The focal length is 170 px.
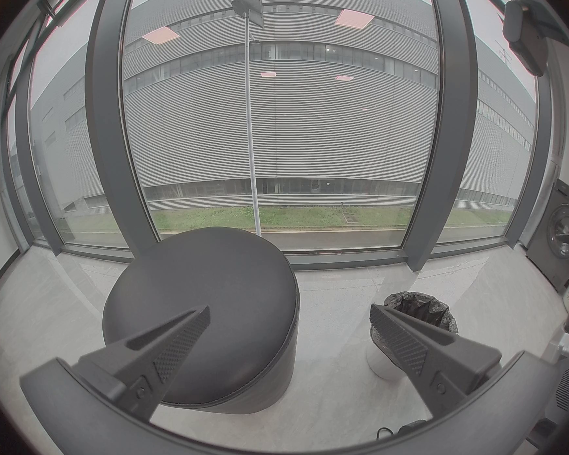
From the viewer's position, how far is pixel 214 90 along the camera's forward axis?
46.5cm

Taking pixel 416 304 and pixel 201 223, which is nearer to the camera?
pixel 416 304

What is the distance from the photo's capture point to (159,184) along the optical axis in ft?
2.074

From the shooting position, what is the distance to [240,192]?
681 mm

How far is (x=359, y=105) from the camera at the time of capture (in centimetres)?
50.6

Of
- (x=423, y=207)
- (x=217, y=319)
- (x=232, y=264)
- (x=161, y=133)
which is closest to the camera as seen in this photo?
(x=217, y=319)

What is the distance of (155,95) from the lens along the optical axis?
0.439 metres

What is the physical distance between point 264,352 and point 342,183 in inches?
26.21

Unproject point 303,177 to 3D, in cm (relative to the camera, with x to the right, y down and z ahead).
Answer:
(7.7, -20.0, 65.9)

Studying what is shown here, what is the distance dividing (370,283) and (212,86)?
41.10 inches

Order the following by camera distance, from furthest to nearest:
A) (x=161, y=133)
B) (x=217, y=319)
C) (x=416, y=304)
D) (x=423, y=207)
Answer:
(x=423, y=207) > (x=161, y=133) > (x=416, y=304) > (x=217, y=319)

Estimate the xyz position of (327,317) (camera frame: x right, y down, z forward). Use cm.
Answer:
(16.7, 35.4, 60.4)

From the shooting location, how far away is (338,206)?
2.404ft

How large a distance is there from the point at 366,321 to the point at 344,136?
726mm

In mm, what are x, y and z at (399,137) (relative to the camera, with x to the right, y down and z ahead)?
(479, -376, 561)

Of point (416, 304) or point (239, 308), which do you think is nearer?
point (239, 308)

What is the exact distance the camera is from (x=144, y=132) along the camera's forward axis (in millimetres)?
506

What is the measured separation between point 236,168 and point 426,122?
0.841 metres

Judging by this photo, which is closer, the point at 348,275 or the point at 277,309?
the point at 277,309

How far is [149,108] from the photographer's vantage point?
0.460 m

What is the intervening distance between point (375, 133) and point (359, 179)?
20.4 cm

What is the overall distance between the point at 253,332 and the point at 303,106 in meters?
0.651

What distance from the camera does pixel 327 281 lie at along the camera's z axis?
753 mm
